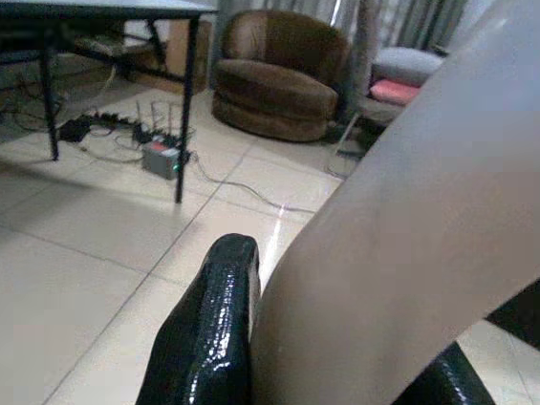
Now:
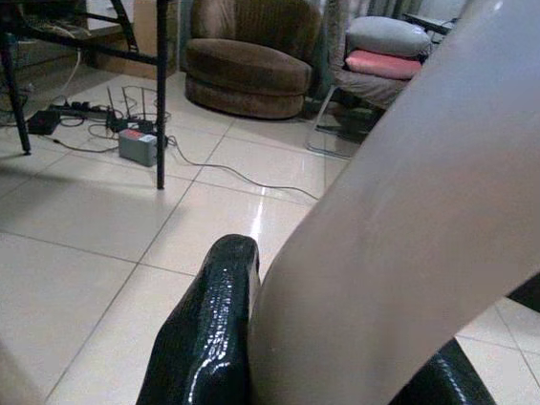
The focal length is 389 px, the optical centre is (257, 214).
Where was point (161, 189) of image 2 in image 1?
[178, 203]
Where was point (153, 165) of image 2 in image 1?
[173, 179]
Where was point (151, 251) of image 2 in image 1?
[163, 263]
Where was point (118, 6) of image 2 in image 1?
[153, 27]
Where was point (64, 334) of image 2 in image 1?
[71, 338]
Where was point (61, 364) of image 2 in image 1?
[65, 367]
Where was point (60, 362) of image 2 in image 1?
[64, 365]
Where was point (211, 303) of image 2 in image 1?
on the gripper
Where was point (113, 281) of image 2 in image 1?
[123, 289]
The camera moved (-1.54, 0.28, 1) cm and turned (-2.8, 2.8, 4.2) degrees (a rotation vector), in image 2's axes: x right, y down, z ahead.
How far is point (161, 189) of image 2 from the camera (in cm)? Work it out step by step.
Match in image 1: (178, 203)
Lens distortion: small
Corrected for the turn = (178, 203) rotated by (2.8, -2.8, -4.2) degrees = (156, 190)
Parallax in x = 156 - 161 = -5 px, too small to triangulate
Depth ≈ 132.9 cm
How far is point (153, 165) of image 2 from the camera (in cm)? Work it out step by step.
Match in image 1: (173, 179)
Lens distortion: small
Corrected for the turn = (173, 179) rotated by (2.8, -2.8, -4.2) degrees = (149, 166)
Parallax in x = 149 - 153 = -4 px, too small to triangulate
Depth ≈ 146.6 cm
